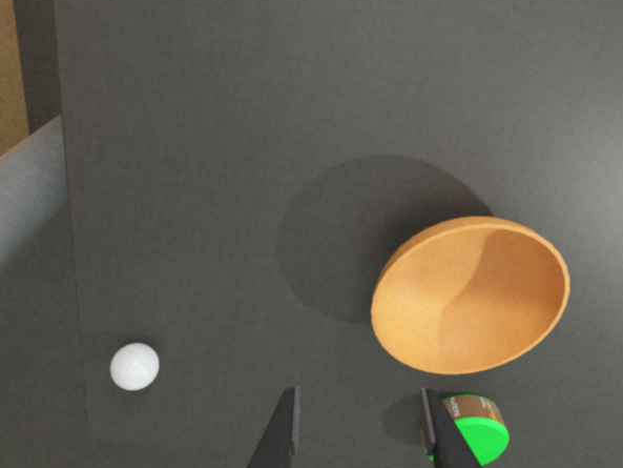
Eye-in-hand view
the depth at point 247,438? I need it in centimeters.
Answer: 51.1 centimetres
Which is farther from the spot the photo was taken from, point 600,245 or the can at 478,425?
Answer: the can at 478,425
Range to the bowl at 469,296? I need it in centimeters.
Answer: 39.7 centimetres
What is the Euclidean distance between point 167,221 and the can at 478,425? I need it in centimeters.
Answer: 34.7 centimetres
